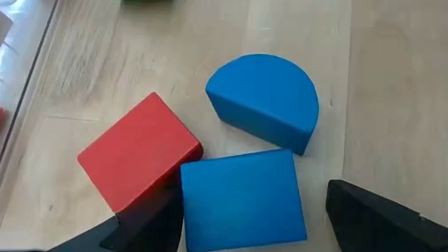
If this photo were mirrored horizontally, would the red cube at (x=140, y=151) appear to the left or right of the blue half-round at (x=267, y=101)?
Right.
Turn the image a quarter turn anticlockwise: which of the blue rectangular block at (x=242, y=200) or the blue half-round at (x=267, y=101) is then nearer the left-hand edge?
The blue half-round.
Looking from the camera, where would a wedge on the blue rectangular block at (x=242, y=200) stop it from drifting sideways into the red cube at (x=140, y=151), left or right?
Left.
